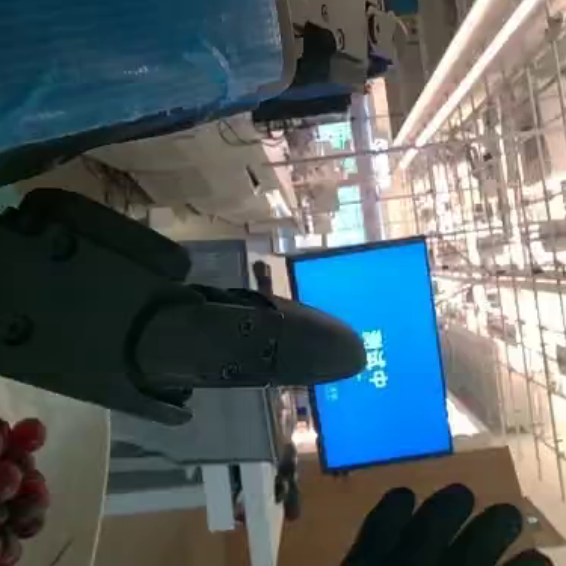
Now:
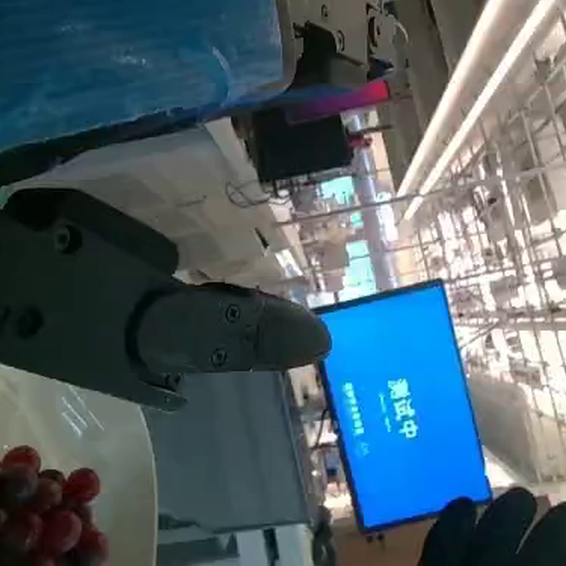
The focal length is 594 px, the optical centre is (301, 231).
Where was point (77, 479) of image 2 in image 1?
[22, 429]
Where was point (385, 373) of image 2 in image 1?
[362, 323]
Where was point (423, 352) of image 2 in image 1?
[399, 306]
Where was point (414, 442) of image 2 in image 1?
[383, 393]
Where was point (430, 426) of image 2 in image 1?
[400, 379]
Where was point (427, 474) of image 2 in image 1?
[392, 423]
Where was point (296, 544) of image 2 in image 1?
[259, 480]
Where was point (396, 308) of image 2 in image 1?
[379, 261]
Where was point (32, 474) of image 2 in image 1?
out of view
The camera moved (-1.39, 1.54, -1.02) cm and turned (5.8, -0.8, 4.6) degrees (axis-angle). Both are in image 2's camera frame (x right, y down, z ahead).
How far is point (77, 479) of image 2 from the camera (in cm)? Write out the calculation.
Same point in image 1: (22, 429)
Lens distortion: small
Corrected for the turn = (22, 429) rotated by (-5.8, 0.8, -4.6) degrees = (40, 519)
Parallax in y = 519 - 479 = 40 px
Pixels from centre = 519 - 231 = 288 px
Depth = (focal length × move down - pixels from centre × move ahead) / parallax = (594 × 1.54 - 288 × (-1.02)) / 40 = (914.76 - (-293.76)) / 40 = 1208.52 / 40 = 30.2 cm
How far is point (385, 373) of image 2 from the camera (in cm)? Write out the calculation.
Same point in image 1: (362, 323)
Lens distortion: small
Corrected for the turn = (362, 323) rotated by (-5.8, 0.8, -4.6) degrees = (382, 380)
Parallax in y = 380 - 373 = 7 px, too small to triangulate
Depth ≈ 140.1 cm
